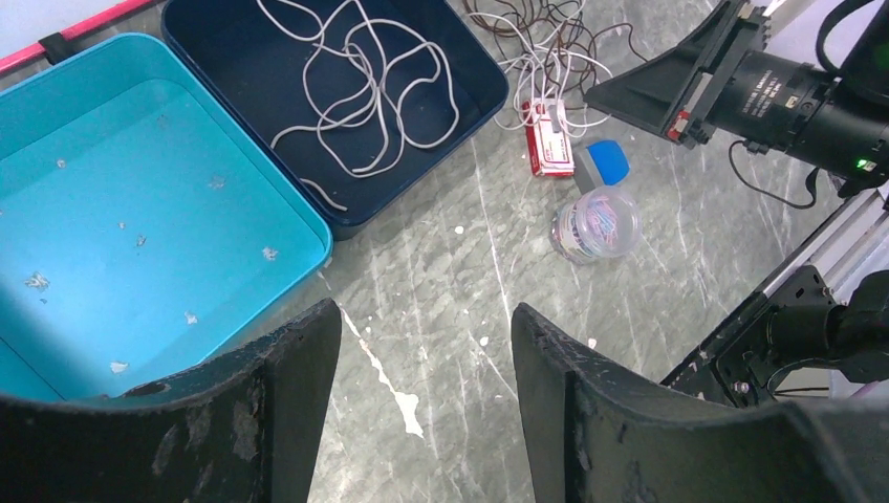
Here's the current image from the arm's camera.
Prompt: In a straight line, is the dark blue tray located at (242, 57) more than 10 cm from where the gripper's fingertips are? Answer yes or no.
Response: Yes.

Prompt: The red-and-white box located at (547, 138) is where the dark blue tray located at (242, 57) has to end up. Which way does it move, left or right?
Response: Right.

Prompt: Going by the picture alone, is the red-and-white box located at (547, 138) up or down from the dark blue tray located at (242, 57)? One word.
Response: Down.

